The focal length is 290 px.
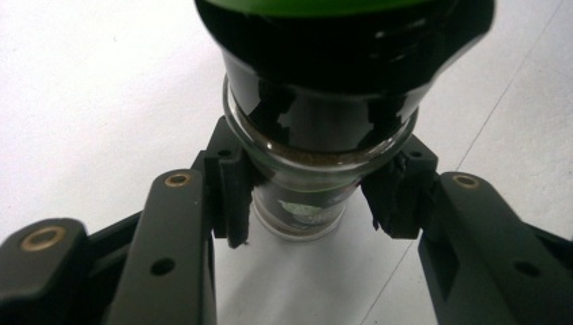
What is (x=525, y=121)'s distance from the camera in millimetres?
154

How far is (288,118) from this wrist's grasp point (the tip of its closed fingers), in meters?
0.063

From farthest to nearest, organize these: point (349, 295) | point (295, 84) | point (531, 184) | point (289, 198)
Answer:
point (531, 184)
point (349, 295)
point (289, 198)
point (295, 84)

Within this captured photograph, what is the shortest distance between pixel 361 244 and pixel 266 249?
0.134 feet

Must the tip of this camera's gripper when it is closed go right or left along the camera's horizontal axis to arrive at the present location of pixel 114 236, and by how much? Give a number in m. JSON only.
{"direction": "left", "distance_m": 0.038}

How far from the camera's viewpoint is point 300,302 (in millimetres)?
117

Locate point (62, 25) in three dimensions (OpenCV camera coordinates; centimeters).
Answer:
(-13.6, -8.3, 17.6)

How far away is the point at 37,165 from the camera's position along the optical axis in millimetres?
139

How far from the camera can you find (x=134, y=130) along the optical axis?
14.8cm

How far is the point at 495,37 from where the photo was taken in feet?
0.587

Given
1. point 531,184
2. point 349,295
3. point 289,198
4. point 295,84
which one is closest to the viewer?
point 295,84

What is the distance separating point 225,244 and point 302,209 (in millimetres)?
61

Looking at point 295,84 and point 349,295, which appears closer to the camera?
point 295,84

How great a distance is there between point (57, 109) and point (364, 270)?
171mm

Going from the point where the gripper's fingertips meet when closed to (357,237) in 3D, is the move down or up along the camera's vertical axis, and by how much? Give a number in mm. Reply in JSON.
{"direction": "down", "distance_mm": 37}

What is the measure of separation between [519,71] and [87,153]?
0.238 metres

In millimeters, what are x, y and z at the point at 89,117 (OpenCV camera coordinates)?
(-102, -24, 151)

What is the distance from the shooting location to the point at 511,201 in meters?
0.136

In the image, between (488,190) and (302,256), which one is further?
(302,256)

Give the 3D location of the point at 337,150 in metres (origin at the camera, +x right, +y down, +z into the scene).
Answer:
(0.009, -0.002, 0.051)

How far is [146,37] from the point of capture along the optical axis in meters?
0.174

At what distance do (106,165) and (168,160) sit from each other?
2.9 cm

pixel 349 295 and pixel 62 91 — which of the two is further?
pixel 62 91

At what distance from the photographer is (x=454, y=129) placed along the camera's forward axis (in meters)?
0.151

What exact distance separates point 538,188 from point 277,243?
0.126 m

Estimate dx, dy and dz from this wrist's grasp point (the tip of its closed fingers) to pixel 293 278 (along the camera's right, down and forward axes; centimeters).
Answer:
(-0.2, 5.2, 1.3)

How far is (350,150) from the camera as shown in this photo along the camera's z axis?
0.169ft
